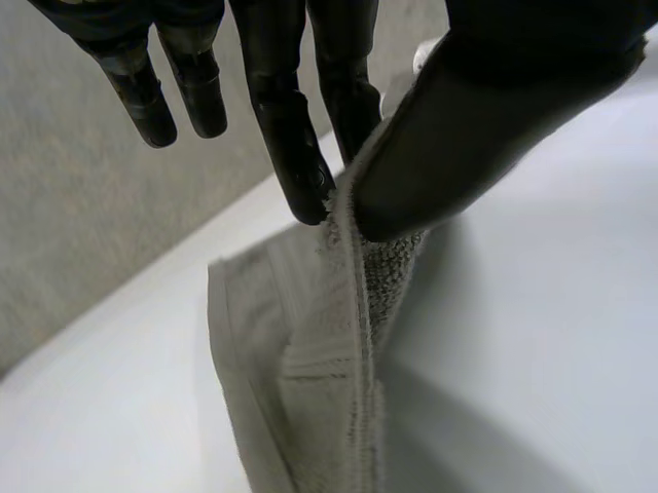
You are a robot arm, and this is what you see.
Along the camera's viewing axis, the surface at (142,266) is 0.68 metres out.
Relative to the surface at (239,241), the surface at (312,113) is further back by 0.20 metres.
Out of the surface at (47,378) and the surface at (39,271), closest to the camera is the surface at (47,378).
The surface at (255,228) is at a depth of 0.58 metres.
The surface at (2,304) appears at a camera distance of 0.60 metres.
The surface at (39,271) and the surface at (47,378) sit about 0.19 metres from each other.
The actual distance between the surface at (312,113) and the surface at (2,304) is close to 0.60 metres.
